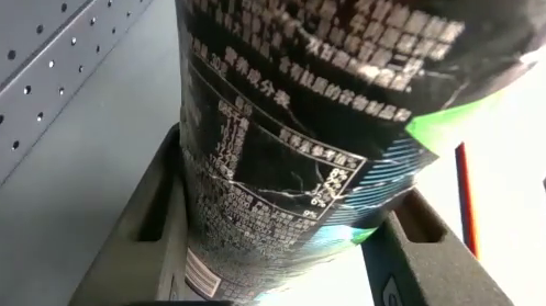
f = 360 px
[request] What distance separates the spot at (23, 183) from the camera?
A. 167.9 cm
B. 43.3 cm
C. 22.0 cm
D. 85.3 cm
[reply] C. 22.0 cm
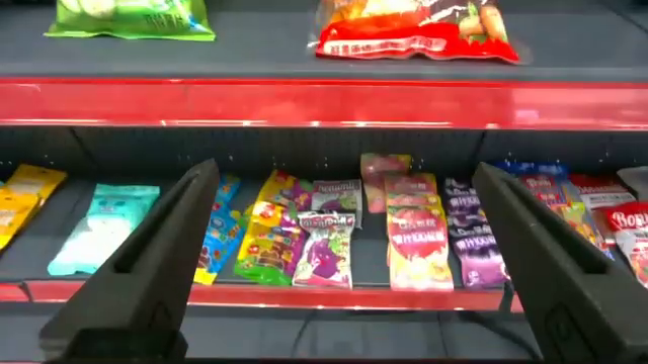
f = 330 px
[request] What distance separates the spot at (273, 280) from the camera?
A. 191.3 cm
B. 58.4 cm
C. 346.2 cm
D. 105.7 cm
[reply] B. 58.4 cm
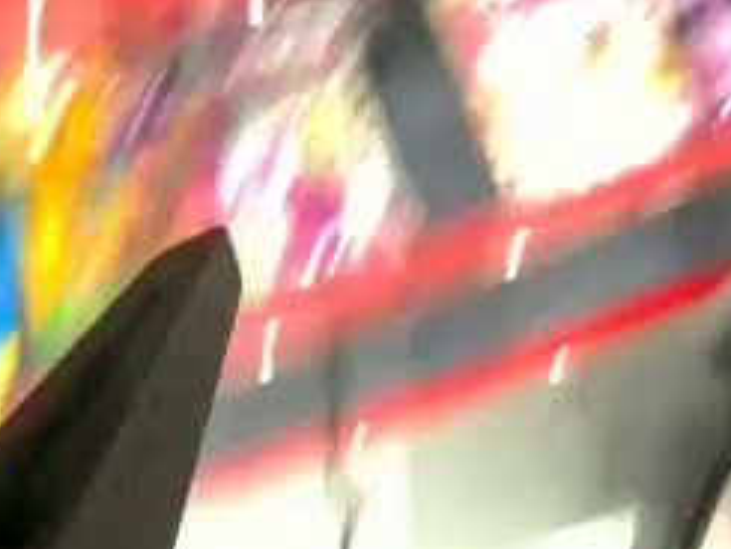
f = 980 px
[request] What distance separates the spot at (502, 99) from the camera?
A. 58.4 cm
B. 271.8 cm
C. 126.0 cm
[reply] A. 58.4 cm
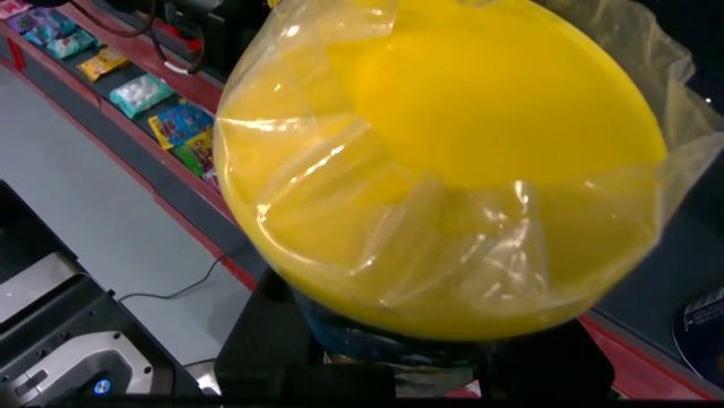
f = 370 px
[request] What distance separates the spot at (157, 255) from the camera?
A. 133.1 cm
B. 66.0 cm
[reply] A. 133.1 cm
